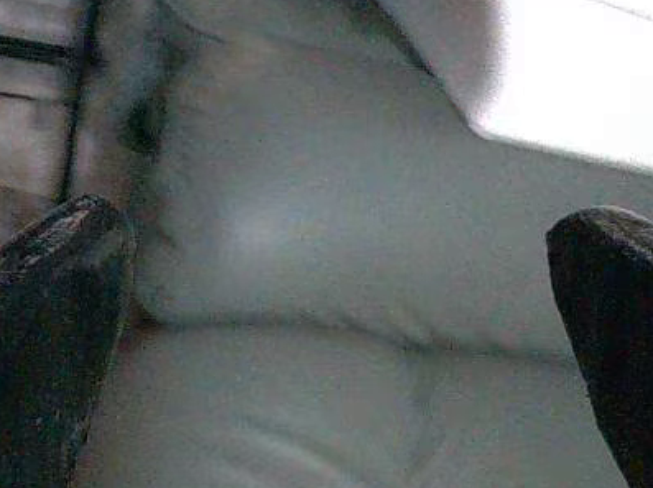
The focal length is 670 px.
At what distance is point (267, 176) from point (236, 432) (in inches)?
7.33

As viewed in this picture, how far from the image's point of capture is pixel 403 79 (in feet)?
1.988

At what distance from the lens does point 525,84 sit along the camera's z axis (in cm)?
53.0

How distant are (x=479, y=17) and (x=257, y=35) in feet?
0.660

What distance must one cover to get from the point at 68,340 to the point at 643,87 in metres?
0.590

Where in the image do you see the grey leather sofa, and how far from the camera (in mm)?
[321, 293], 523 mm

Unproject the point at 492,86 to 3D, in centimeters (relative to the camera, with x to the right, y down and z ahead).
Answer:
(13.4, -12.8, 53.3)

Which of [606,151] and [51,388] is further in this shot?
[606,151]

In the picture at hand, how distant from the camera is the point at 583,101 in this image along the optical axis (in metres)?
0.556

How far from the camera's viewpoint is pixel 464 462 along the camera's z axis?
56.2 cm

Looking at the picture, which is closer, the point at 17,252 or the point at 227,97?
the point at 17,252

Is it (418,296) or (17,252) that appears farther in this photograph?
(418,296)

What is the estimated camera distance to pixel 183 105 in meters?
0.524

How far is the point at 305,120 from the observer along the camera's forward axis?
1.723 feet

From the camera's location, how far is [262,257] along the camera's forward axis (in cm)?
49.4

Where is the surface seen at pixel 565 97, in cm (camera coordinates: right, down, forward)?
(19.7, -12.1, 55.0)

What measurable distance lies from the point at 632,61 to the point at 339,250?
0.284 meters

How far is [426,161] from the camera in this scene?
55.7 cm
